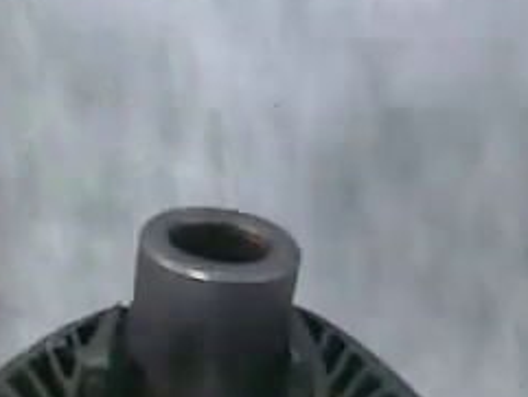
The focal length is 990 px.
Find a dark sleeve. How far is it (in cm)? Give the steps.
Pixel: (204, 387)
Edges: (139, 366), (289, 381)
Apparent size = sqrt((289 - 139)^2 + (381 - 366)^2) = 151 px
Real size ≈ 1.8 cm
Depth = focal length * real size / apparent size = 990 * 1.8 / 151 = 11.8 cm
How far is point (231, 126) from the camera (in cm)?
18.8
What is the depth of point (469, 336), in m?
0.178
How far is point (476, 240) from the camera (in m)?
0.181
